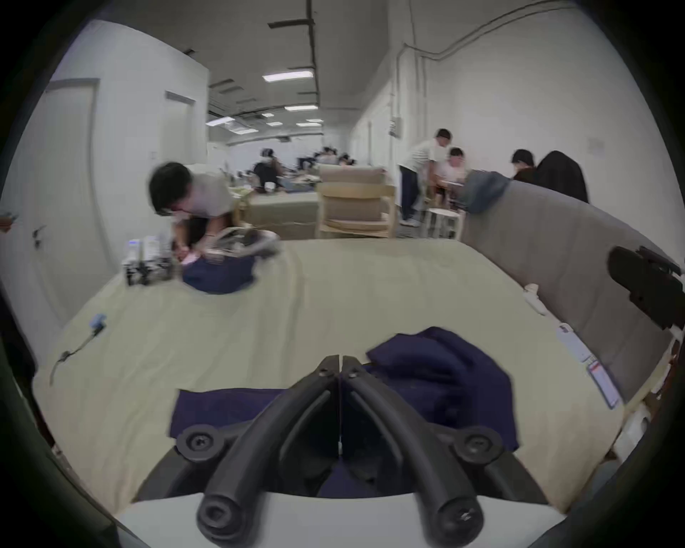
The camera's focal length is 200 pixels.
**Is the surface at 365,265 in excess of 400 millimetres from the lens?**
yes

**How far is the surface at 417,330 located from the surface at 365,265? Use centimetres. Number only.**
33.9

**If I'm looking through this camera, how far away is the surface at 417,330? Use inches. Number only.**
17.3

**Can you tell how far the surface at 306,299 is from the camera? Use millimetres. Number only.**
540

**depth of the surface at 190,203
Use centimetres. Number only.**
76.7

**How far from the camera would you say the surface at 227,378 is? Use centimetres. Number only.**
31.4

